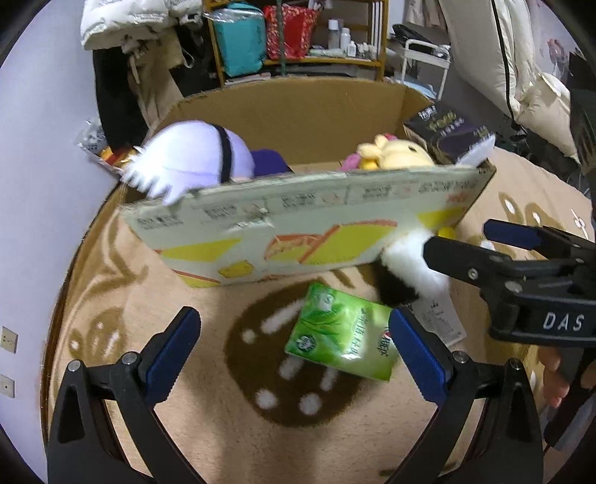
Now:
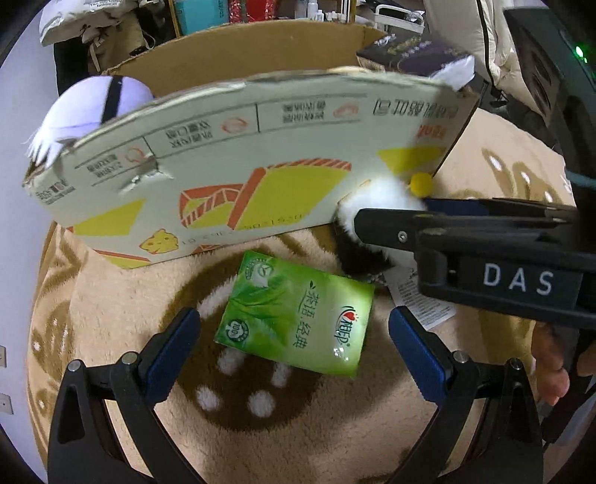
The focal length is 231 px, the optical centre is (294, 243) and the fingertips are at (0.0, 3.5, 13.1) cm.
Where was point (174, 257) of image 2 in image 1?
[242, 281]
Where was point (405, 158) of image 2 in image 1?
[436, 218]
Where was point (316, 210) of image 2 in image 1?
[365, 253]
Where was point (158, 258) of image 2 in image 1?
[229, 281]
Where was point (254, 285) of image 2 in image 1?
[321, 309]
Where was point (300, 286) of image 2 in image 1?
[354, 311]
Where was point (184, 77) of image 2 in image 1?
[248, 119]
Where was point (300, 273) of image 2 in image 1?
[353, 301]
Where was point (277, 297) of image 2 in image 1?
[338, 319]
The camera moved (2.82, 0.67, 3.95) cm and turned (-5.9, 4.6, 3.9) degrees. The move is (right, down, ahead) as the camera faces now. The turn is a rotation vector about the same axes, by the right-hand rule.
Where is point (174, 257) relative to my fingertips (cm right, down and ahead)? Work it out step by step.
In image 1: (242, 281)
Lens distortion: too large to triangulate
Estimated depth: about 14.4 cm
Right of the camera: about -8.3 cm
Down from the camera: about 1.0 cm
Offset = (right, down, depth) - fingertips = (-8.3, 1.0, 14.4) - (0.0, 3.5, 13.1) = (-8.3, -2.5, 1.3) cm
Would the fingertips close on that exact spot? no
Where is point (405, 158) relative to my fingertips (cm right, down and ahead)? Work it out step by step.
In image 1: (436, 218)
Lens distortion: too large to triangulate
Estimated depth: about 11.2 cm
Right of the camera: about 6.2 cm
Down from the camera: about -4.7 cm
Offset = (right, down, depth) - fingertips = (6.2, -4.7, 11.2) - (0.0, 3.5, 13.1) = (6.2, -8.2, -1.9) cm
Would the fingertips close on that exact spot? no
